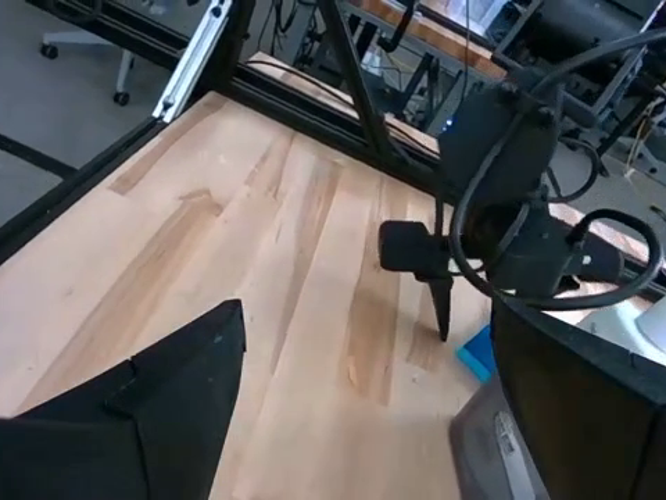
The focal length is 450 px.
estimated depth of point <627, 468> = 66 millimetres.
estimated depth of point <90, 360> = 265 millimetres.
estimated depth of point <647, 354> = 220 millimetres.
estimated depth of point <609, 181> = 3903 millimetres.
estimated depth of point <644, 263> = 682 millimetres.
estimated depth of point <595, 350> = 78 millimetres.
